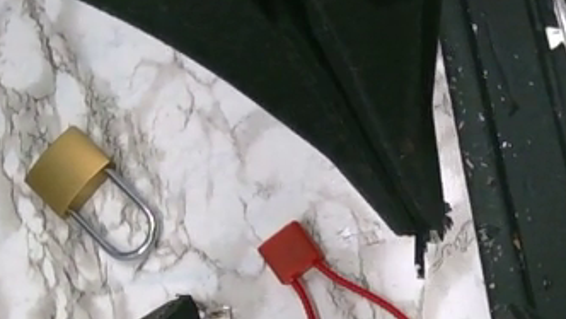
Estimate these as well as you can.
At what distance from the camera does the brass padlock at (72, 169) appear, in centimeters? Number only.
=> 49.1
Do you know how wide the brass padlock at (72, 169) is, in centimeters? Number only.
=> 4.8
